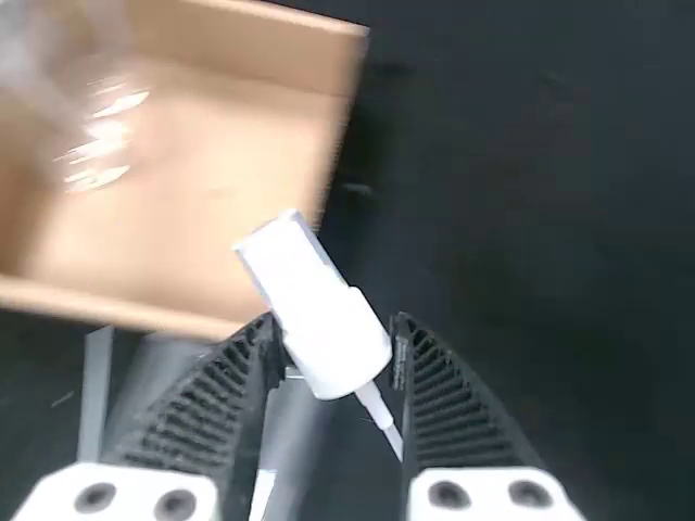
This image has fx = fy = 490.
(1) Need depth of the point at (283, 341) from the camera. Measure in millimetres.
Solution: about 125 mm
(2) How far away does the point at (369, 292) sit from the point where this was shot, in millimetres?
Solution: about 245 mm
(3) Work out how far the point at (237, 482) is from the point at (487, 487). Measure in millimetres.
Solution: about 42 mm
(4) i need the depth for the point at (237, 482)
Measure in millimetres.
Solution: about 86 mm
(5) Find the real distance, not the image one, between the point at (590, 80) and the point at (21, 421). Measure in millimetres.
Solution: about 336 mm
